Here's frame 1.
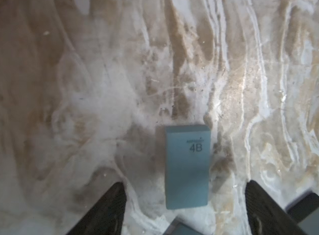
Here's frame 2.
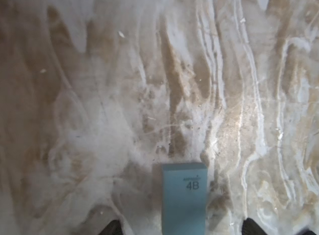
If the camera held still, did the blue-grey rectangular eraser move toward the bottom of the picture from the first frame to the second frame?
yes
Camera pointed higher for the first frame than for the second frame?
no
